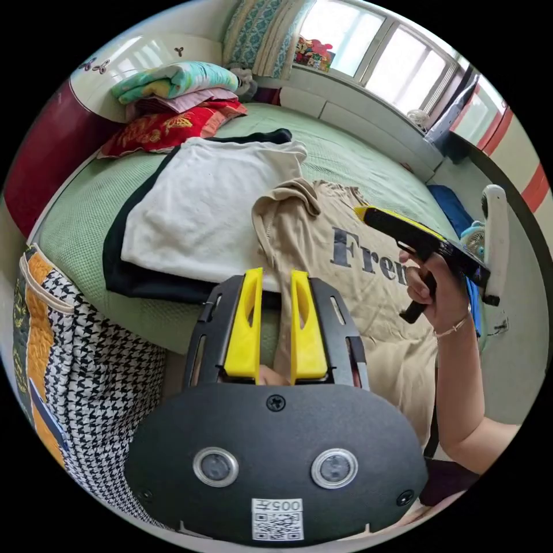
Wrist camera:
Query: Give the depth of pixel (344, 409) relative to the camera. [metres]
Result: 0.044 metres
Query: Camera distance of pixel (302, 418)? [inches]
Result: 1.7 inches
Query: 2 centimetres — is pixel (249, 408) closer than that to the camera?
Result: No
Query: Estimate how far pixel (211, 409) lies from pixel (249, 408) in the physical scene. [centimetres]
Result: 1.4 centimetres
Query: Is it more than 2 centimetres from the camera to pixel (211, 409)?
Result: Yes
